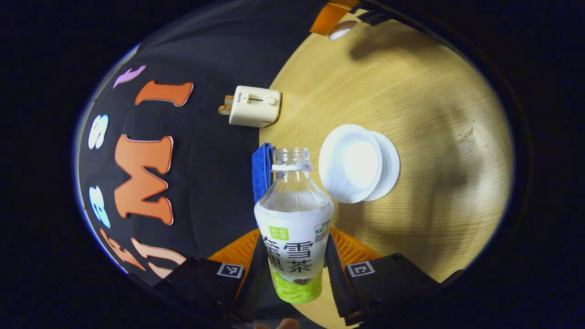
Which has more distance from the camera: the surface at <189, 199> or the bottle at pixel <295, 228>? The surface at <189, 199>
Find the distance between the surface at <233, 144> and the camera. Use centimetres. About 55.4 centimetres
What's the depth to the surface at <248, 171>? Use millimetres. About 580 millimetres
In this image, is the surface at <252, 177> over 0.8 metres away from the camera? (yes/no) No
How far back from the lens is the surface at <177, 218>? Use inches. About 14.8 inches
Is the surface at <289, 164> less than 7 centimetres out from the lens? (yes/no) No
